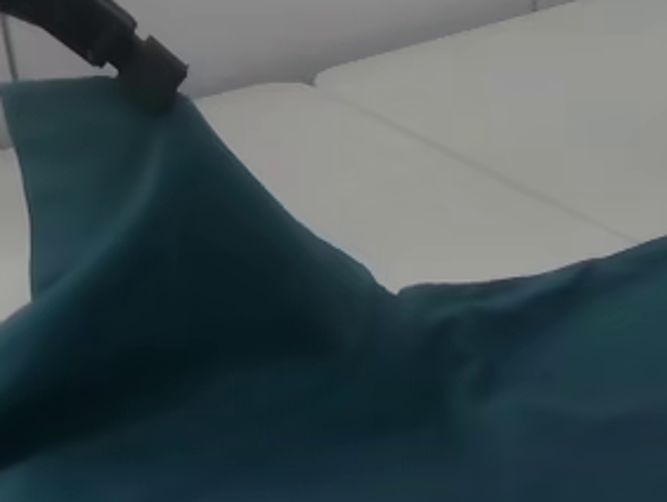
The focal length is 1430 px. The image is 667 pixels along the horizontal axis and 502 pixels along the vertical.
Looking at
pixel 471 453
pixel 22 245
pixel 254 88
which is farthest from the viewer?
pixel 254 88

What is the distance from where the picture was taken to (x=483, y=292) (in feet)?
2.02

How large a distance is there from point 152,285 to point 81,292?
0.03 metres

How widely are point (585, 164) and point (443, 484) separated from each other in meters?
0.31

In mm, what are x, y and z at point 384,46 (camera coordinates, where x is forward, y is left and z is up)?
(998, -36, 144)

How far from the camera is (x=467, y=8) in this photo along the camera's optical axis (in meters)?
1.02

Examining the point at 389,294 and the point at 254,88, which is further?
the point at 254,88

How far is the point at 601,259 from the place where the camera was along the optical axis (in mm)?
637

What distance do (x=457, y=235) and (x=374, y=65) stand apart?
28.7 centimetres

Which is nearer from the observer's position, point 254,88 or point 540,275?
point 540,275

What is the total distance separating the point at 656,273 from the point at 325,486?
20.4 centimetres

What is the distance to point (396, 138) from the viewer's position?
825 millimetres

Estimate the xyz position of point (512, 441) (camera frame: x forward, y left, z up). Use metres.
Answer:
(0.508, -0.063, -0.067)

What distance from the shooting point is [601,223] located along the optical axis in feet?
2.27

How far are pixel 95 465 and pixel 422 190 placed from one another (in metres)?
0.29

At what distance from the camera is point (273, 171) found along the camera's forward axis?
794 mm

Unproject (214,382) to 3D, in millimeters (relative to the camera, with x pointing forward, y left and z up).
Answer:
(551, 46, -50)

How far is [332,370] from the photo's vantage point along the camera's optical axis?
0.56 meters

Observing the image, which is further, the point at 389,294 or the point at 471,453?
the point at 389,294

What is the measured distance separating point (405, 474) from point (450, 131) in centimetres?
36.0

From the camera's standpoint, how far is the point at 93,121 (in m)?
0.52

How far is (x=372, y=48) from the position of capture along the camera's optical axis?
3.263 ft

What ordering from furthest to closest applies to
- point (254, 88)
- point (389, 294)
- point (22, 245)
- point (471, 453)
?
point (254, 88) → point (22, 245) → point (389, 294) → point (471, 453)
